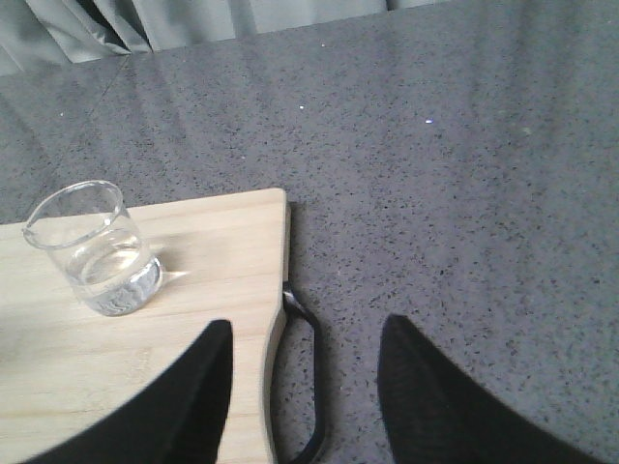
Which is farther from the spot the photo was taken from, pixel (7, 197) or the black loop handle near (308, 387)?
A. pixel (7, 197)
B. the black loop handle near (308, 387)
A.
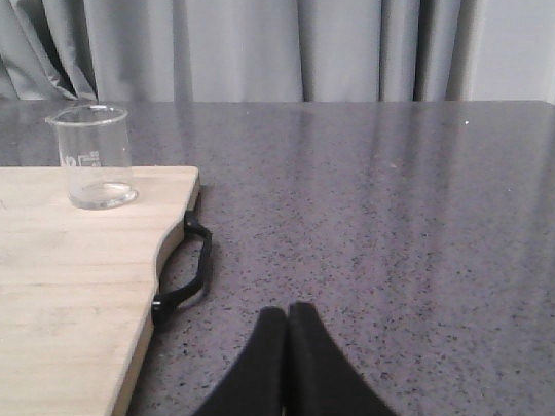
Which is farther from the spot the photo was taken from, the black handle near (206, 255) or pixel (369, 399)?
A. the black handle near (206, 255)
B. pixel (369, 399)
A.
